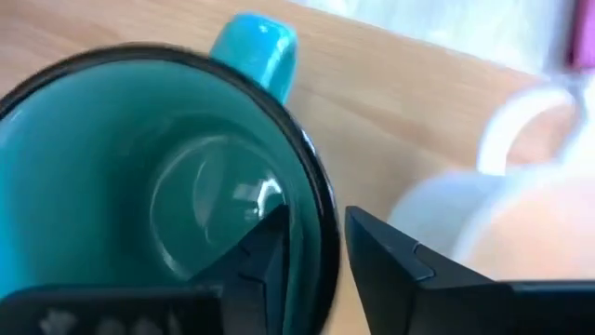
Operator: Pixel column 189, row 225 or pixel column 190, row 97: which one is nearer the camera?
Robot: pixel column 190, row 97
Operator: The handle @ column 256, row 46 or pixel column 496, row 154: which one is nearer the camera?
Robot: the handle @ column 256, row 46
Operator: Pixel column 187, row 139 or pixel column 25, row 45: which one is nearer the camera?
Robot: pixel column 187, row 139
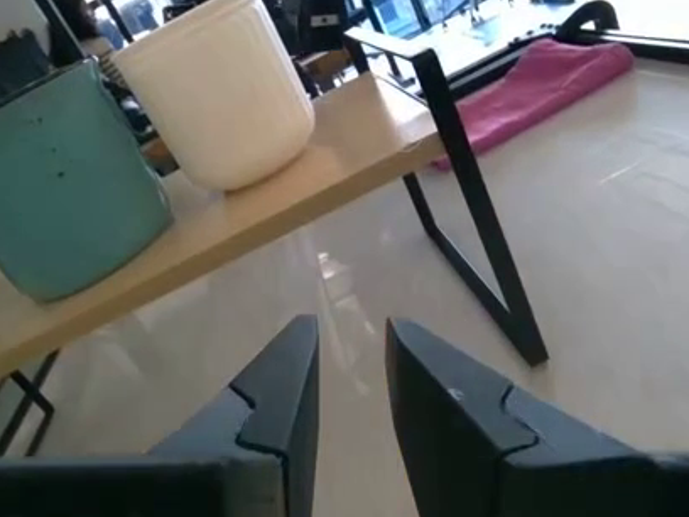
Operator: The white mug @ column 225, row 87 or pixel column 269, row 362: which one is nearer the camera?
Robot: pixel column 269, row 362
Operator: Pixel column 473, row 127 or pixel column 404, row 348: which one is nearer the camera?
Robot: pixel column 404, row 348
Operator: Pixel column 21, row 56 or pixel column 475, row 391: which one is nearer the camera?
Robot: pixel column 475, row 391
